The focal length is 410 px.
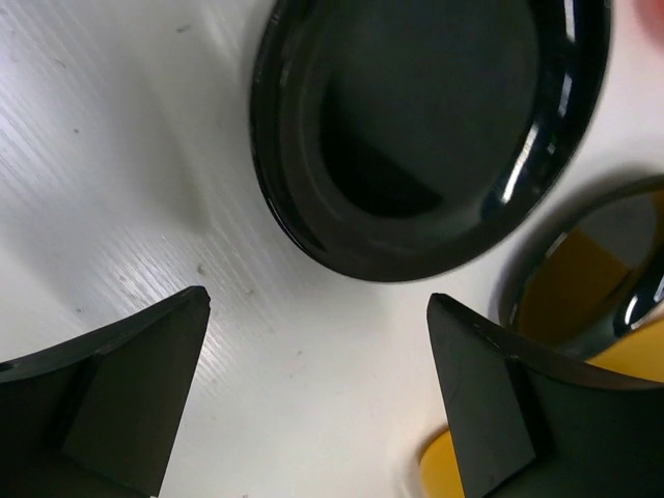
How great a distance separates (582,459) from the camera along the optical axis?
0.060 metres

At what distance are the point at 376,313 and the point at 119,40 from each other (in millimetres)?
163

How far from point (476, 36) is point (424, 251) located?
0.090m

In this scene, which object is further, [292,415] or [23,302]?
[292,415]

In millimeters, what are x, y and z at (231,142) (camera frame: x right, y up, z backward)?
(-36, 40, -147)

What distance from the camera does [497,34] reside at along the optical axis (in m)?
0.154

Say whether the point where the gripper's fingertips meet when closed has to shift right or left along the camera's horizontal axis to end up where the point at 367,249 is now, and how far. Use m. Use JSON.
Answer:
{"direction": "right", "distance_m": 0.022}

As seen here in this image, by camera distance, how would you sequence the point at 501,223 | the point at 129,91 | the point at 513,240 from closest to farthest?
the point at 129,91 < the point at 501,223 < the point at 513,240

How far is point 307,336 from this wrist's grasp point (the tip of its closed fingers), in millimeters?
68

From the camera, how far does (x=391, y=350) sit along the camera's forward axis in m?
0.241

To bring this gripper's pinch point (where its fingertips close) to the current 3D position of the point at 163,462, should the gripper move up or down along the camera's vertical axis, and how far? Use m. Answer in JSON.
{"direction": "down", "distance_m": 0.043}

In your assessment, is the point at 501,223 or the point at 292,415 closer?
the point at 501,223

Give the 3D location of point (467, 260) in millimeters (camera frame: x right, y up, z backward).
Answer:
(66, -4, -198)

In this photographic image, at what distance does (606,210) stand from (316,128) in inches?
6.97

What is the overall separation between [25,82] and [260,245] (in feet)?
0.309

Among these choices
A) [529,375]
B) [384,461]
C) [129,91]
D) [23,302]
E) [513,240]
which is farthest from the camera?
[384,461]

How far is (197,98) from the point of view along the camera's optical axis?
0.446ft

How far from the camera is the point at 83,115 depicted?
0.419 feet

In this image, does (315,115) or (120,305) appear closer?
(315,115)

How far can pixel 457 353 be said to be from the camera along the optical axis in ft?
0.374

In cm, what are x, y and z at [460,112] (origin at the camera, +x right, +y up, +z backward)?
(5.3, 5.8, -16.7)

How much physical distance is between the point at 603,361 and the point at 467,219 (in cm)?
19.8

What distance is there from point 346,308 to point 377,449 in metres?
0.146

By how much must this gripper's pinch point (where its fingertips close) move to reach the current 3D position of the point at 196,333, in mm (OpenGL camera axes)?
(-41, -11, 9)

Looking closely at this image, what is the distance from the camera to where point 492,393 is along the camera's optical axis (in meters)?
0.089

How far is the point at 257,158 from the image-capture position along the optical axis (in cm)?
13.9

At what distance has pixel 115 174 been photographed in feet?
0.459
